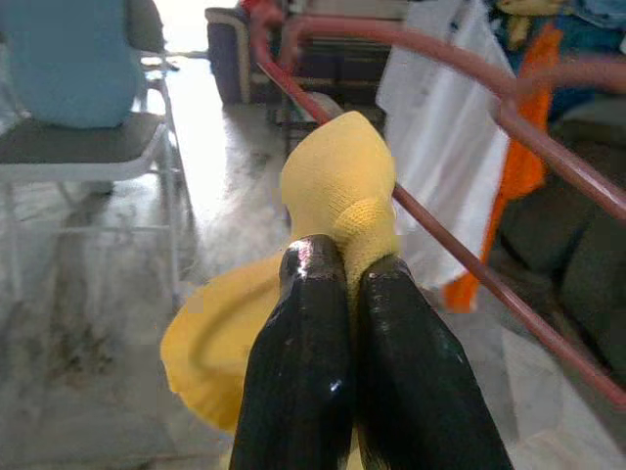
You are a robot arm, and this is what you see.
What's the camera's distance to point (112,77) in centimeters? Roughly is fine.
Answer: 93 cm
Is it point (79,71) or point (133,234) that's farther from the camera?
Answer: point (133,234)
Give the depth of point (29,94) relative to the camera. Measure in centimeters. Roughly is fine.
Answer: 92 cm
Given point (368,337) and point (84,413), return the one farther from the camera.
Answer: point (84,413)
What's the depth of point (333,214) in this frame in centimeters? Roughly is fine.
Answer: 9 cm
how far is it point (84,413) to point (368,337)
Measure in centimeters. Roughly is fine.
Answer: 98 cm
